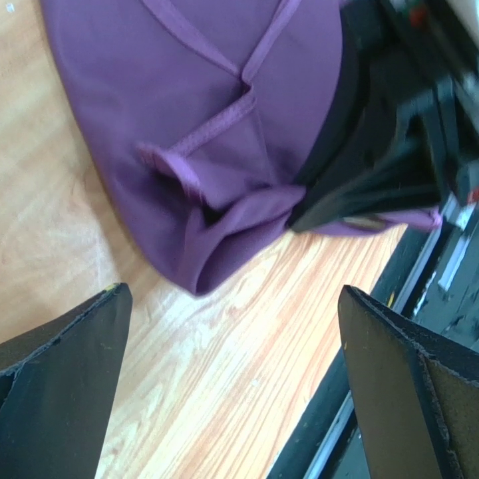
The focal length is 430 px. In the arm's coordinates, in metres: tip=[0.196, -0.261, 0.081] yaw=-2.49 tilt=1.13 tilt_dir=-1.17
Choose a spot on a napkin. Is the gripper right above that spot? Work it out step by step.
Napkin: at (204, 110)
Going straight down, the gripper lands at: (162, 306)
Error right in the image ≈ 0.017 m
Error up in the image ≈ 0.109 m
Image right, in the arm's axes = (cos(yaw), sin(yaw)) = (cos(-2.49), sin(-2.49)) = (-0.795, -0.606)
Image up, in the arm's axes = (-sin(yaw), cos(yaw)) = (0.606, -0.795)
Move = error right × image right + error up × image up = 0.017 × (-0.795, -0.606) + 0.109 × (0.606, -0.795) = (0.053, -0.097) m
Target = tip + move = (0.196, -0.261) + (0.053, -0.097) = (0.249, -0.358) m
Length of the move = √(0.053² + (-0.097)²) = 0.111 m
Lined up (within 0.02 m)? 0.111 ≥ 0.02, so no
